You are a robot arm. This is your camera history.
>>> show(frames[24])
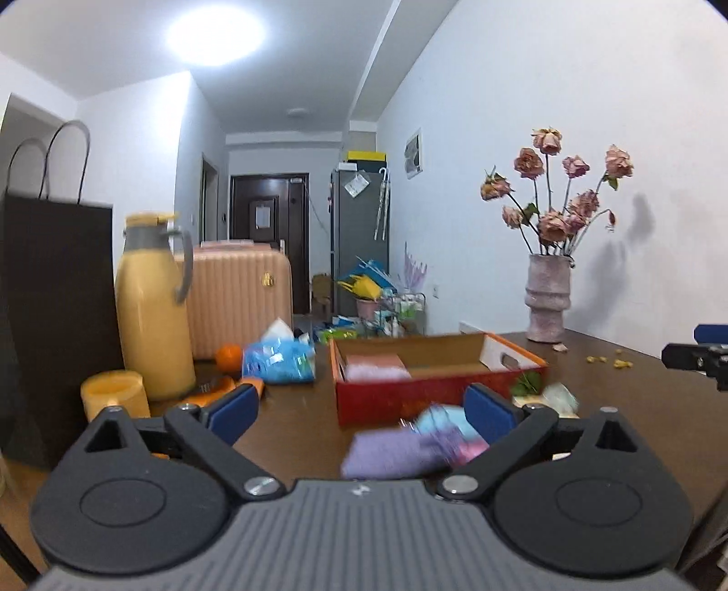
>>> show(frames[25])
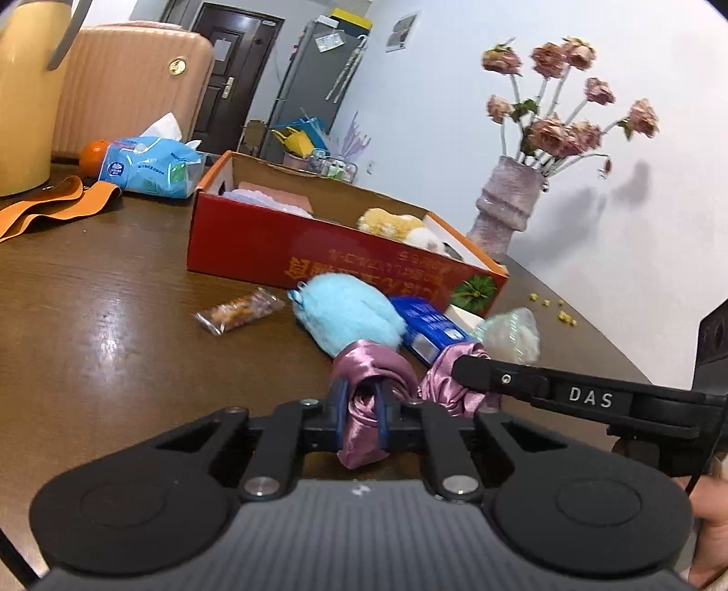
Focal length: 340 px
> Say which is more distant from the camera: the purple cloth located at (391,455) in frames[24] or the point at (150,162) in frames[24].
point at (150,162) in frames[24]
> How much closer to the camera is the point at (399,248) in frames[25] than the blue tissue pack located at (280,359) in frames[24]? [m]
0.291
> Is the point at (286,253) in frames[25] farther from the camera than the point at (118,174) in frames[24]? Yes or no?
no
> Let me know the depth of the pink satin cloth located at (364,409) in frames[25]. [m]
0.140
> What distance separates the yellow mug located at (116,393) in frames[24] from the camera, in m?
0.334
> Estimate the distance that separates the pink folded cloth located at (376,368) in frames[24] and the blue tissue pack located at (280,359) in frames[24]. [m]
0.172
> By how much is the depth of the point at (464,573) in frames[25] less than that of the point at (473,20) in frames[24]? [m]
1.275
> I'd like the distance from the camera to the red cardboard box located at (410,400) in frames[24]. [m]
0.450
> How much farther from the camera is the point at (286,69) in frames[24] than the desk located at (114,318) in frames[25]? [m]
2.450
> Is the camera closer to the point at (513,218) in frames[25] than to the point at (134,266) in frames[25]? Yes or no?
no
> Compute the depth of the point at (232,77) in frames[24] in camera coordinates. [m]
2.647
